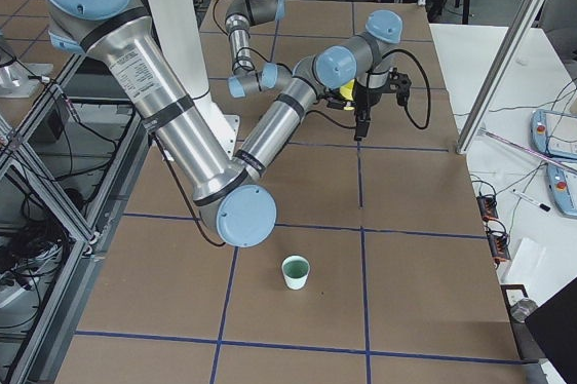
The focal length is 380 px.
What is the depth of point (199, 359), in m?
0.998
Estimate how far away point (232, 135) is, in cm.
147.1
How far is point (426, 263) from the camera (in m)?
1.166
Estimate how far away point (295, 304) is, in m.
1.086
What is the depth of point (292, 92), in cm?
86.3
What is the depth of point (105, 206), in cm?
227.8
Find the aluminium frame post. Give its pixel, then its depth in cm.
(527, 13), 101.6 cm
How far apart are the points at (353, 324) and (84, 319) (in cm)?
75.1
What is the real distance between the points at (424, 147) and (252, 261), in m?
0.821
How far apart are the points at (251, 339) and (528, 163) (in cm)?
134.7
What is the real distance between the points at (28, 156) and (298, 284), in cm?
136.1
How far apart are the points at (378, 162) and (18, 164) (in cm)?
146.8
